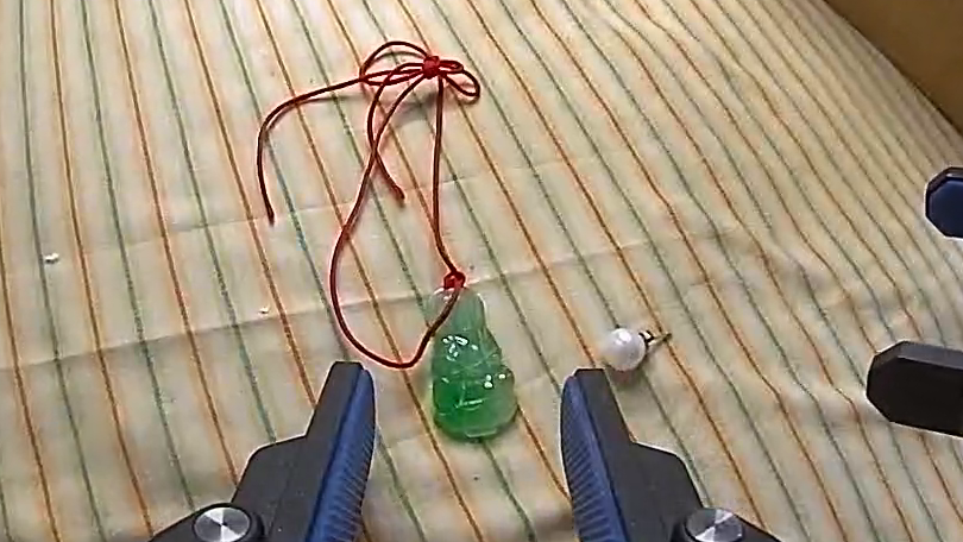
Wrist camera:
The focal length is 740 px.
(1) Give me the signed offset of the green pendant from the camera along each of the axes x right, y up, z backward, in inches.
Solution: [0.1, -1.4, -5.6]
